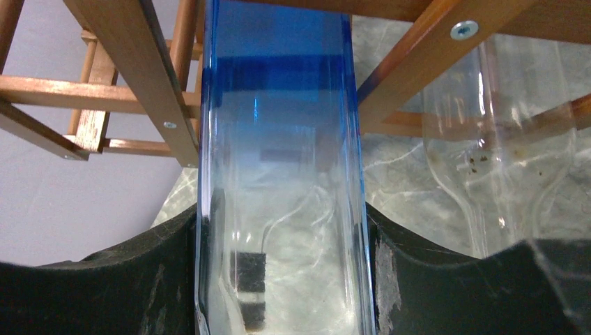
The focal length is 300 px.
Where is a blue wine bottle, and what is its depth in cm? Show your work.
Pixel: (279, 160)
Edges: (199, 167), (361, 167)
Size in pixels = 361 - 199 = 162 px
Actual size: about 5.8 cm
Depth = focal length * actual size / size in pixels = 300 * 5.8 / 162 = 10.7 cm
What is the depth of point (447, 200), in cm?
22.3
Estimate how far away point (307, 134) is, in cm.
11.0
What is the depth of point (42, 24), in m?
0.284
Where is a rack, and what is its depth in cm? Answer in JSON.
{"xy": [132, 77], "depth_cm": 12.3}
